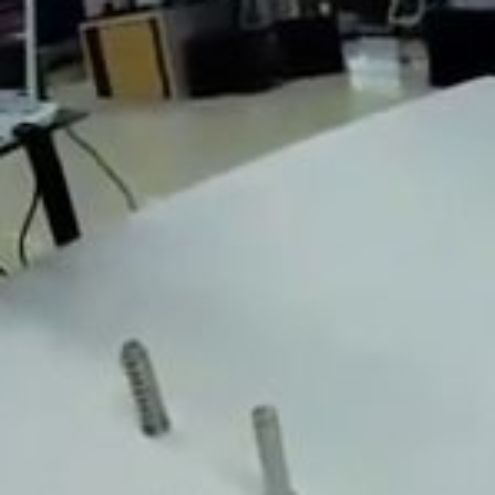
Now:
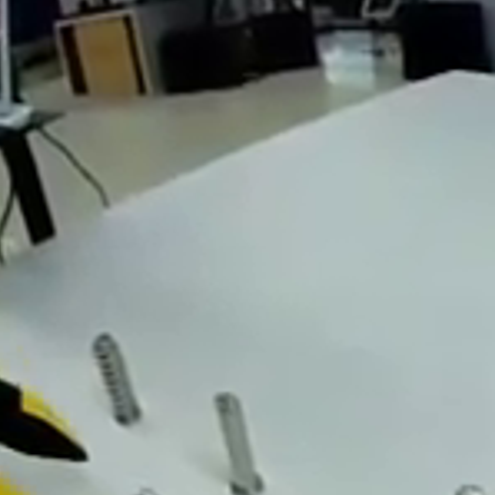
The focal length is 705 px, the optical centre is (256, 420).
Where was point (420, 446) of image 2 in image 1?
[462, 465]
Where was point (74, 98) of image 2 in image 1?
[98, 99]
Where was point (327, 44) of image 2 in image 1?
[352, 50]
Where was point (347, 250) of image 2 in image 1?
[382, 258]
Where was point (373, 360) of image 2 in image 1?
[412, 372]
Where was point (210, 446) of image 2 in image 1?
[244, 461]
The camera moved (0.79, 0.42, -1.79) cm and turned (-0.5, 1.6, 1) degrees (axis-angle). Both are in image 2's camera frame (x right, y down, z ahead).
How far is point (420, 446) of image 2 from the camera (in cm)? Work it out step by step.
In image 1: (462, 465)
Lens distortion: too large to triangulate
Estimated depth ≈ 36.7 cm
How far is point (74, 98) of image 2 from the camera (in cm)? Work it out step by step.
In image 1: (98, 99)
Lens distortion: too large to triangulate
Estimated depth ≈ 501.0 cm
